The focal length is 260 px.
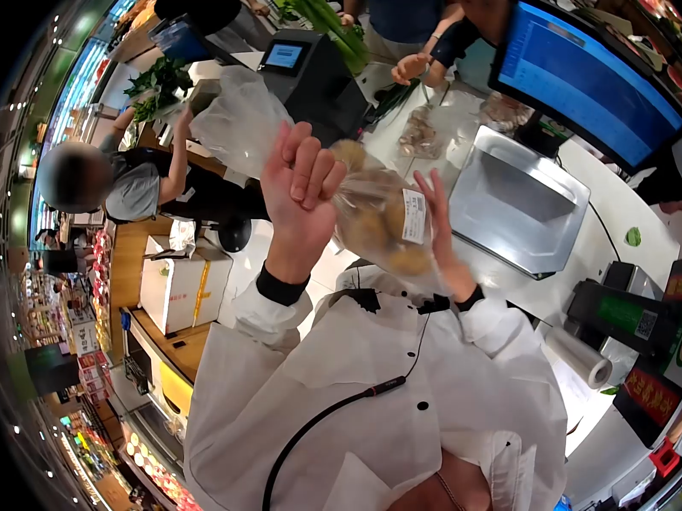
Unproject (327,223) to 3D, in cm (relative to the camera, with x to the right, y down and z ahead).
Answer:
(-1.3, -3.2, 26.0)

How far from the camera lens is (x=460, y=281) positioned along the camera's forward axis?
0.395 m

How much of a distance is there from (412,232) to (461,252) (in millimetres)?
537

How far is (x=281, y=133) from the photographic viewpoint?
0.234 meters

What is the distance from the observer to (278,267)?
288 mm

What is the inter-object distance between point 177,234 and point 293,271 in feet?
5.188

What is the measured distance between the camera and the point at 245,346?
309 millimetres

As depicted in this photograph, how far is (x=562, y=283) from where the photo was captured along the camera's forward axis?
591 mm

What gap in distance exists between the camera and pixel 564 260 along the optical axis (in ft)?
1.580

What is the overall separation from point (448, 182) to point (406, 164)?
14.6 centimetres

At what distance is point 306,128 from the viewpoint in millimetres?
232

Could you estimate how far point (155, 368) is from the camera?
1.260 metres

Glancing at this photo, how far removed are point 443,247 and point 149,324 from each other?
2068mm

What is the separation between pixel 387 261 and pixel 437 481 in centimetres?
23.6

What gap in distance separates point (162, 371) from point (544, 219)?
1927 millimetres

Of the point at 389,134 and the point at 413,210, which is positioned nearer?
the point at 413,210

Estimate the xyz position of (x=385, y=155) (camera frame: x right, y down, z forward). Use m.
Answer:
(0.140, -0.327, 0.798)

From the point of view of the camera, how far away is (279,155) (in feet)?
0.769

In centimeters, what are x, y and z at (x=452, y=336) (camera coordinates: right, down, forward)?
(20.1, 14.9, 43.3)
